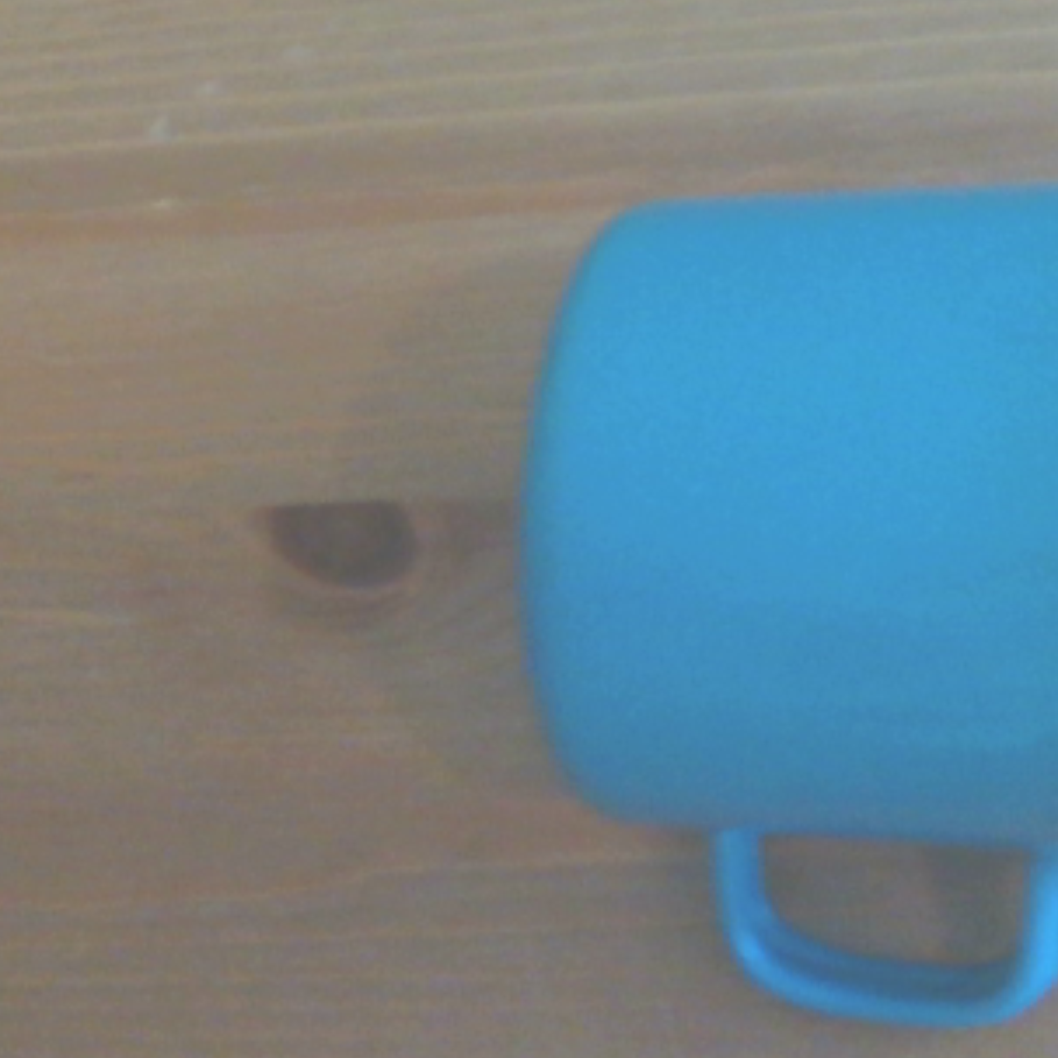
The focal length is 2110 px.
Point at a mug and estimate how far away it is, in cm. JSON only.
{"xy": [885, 480], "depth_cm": 23.6}
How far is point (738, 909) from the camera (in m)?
0.291
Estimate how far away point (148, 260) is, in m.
0.355
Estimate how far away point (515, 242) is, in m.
0.342
